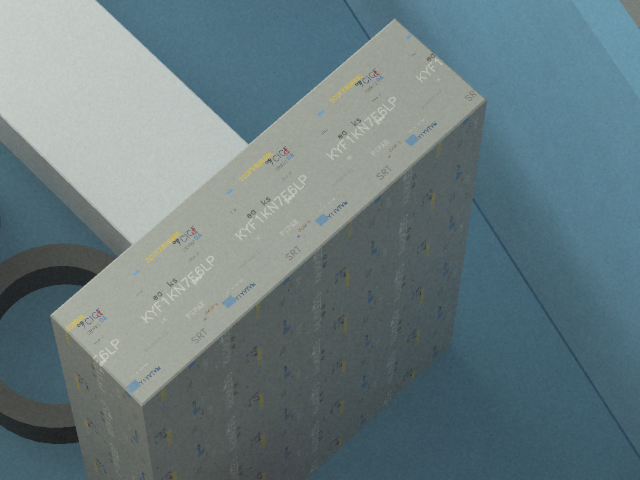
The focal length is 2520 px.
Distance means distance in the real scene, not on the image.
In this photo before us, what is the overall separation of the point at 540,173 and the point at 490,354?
124 millimetres

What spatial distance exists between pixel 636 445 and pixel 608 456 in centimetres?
16.9

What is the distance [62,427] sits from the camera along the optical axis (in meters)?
1.260

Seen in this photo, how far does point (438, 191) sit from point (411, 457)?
226mm

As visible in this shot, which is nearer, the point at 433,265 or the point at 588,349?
the point at 433,265

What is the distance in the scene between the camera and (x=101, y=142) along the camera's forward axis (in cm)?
130.9

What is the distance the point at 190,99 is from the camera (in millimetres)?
1320

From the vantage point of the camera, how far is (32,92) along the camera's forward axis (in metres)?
1.321

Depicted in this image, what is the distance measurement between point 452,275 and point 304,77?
20.5cm

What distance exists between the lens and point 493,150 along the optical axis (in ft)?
4.710

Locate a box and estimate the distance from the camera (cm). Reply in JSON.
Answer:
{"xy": [285, 283], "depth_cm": 102.6}

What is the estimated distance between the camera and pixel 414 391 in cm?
129.5

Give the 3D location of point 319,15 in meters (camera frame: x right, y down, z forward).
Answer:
(0.000, -0.124, 1.387)

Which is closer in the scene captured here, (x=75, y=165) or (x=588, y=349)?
(x=75, y=165)

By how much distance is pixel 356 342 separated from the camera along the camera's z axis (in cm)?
116.6

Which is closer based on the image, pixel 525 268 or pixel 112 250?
pixel 112 250

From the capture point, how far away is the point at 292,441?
1204 mm

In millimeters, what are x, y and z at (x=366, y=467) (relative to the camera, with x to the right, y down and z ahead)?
(24, 115, 1278)
